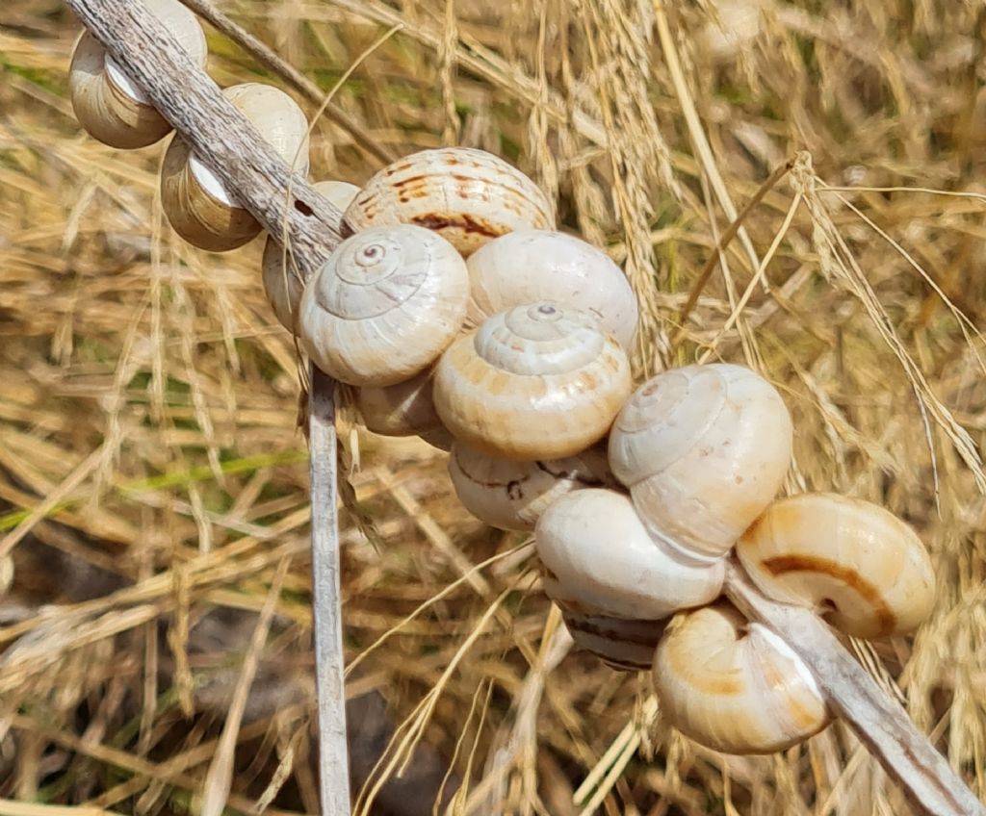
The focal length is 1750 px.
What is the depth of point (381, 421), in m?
0.130
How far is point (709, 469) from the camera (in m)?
0.115
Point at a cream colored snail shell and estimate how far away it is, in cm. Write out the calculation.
Location: (452, 197)
Endpoints: (357, 195), (550, 205)
Size in pixels = √((550 - 357)² + (205 - 195)²) = 193 px
True size ≈ 1.4 cm
Distance from the camera = focal length × true size / size in pixels = 1750 × 1.4 / 193 = 12.7 cm
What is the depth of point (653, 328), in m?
0.151
